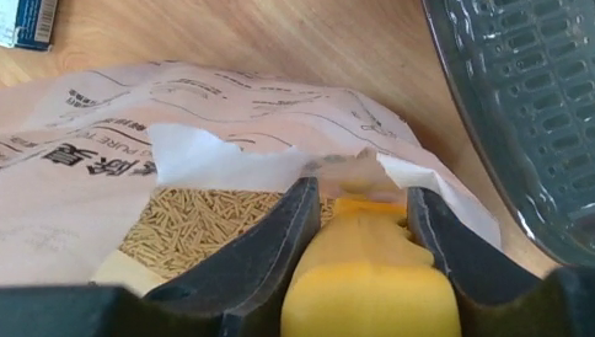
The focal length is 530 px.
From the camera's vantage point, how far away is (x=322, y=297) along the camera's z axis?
0.073 metres

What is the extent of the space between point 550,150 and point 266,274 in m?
0.184

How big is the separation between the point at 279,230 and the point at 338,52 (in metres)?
0.234

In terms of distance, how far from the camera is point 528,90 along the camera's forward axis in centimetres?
22.6

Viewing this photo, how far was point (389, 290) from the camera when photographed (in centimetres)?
7.2

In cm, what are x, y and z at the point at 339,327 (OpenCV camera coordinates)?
(0.6, 2.1, 7.1)

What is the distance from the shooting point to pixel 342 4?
32.0 centimetres

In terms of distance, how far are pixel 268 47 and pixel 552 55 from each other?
177 millimetres

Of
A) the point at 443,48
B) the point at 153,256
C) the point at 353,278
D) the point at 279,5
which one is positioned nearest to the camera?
the point at 353,278

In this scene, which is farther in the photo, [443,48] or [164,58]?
[164,58]

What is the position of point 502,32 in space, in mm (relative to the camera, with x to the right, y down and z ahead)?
(93, -62, 227)

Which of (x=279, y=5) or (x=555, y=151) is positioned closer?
(x=555, y=151)

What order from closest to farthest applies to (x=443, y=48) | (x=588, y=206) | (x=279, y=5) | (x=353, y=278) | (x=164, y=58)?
(x=353, y=278) → (x=588, y=206) → (x=443, y=48) → (x=279, y=5) → (x=164, y=58)

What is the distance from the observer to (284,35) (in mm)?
334

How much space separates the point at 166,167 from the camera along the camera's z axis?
12.1 centimetres

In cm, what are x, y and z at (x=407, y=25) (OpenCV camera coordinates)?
(6.7, -8.7, 31.0)

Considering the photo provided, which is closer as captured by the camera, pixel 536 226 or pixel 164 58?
pixel 536 226

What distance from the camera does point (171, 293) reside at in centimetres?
7.8

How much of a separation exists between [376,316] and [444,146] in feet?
0.838

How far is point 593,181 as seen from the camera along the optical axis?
221mm

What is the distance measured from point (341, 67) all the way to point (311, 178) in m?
0.194

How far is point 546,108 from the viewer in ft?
0.738

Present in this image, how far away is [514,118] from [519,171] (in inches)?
0.96
